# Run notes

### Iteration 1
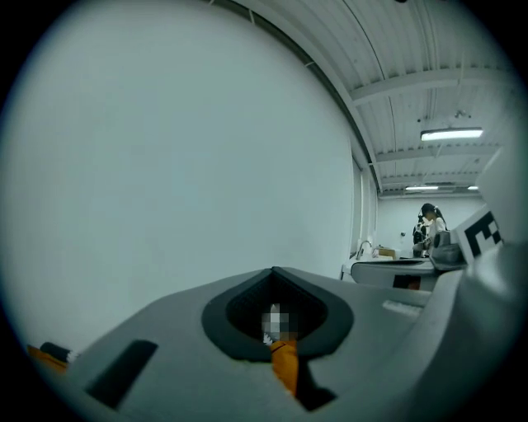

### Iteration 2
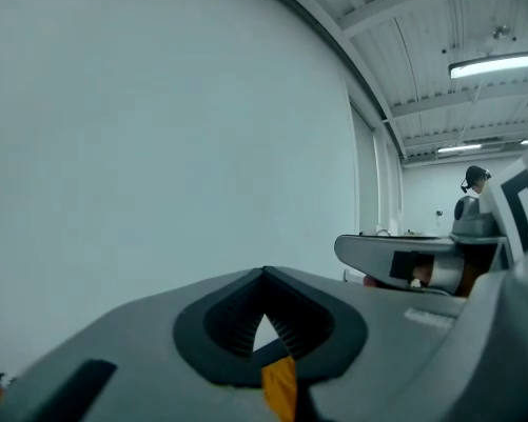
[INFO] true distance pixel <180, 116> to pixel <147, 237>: 0.325 m
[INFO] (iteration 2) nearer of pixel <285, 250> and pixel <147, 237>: pixel <147, 237>
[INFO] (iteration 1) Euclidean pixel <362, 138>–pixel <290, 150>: 2.302 m
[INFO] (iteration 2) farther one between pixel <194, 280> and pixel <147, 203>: pixel <194, 280>
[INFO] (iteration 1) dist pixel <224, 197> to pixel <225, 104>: 0.339 m
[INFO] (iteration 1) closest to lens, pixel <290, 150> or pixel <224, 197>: pixel <224, 197>
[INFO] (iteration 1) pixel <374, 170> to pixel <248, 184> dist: 3.718 m
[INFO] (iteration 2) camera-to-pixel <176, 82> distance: 0.327 m
